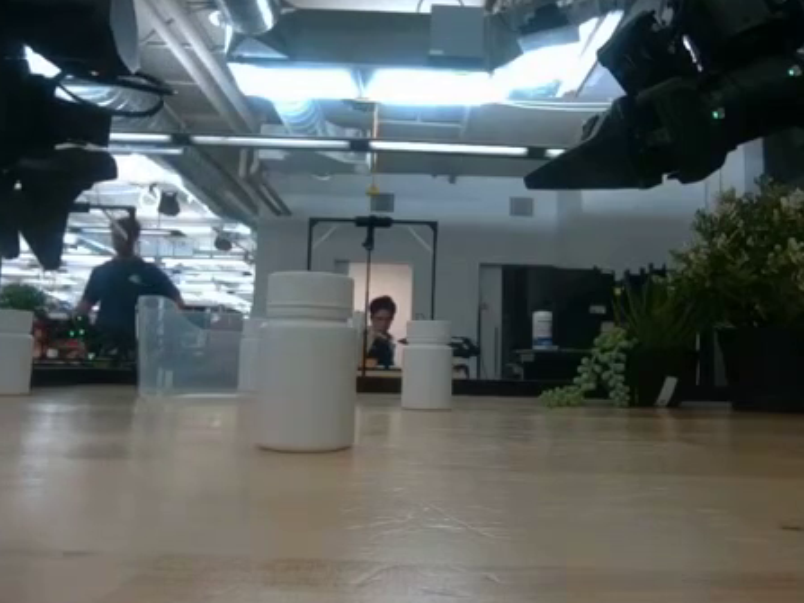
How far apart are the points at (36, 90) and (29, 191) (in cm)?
9.7
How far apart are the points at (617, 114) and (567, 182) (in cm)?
5.8
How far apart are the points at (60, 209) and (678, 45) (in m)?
0.467
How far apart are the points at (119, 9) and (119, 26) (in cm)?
1.2
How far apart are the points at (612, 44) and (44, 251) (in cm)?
46.2
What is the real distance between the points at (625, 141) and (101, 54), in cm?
37.3
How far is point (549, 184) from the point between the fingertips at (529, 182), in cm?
1.6
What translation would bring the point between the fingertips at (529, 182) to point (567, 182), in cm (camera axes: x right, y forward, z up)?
2.6, -1.2, -0.3
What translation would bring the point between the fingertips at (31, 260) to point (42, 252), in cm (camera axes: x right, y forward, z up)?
2.6, -2.6, 0.4
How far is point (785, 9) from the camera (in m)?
0.419
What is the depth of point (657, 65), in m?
0.406
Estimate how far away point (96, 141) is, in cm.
48.8
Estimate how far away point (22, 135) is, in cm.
43.1
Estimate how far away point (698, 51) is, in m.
0.448
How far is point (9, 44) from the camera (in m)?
0.411
